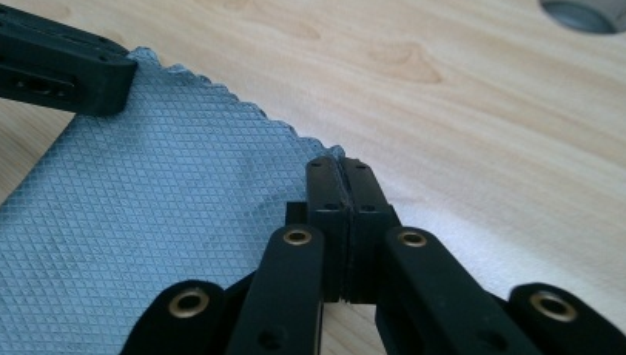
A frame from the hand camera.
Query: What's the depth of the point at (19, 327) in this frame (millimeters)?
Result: Maybe 96 mm.
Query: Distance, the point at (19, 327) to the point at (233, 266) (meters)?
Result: Around 0.063 m.
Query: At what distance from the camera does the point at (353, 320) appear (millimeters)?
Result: It's about 117 mm away.
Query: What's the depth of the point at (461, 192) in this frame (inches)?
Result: Maybe 5.3 in.
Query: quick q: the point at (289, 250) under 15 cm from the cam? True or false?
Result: true
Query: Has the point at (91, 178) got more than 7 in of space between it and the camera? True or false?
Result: false
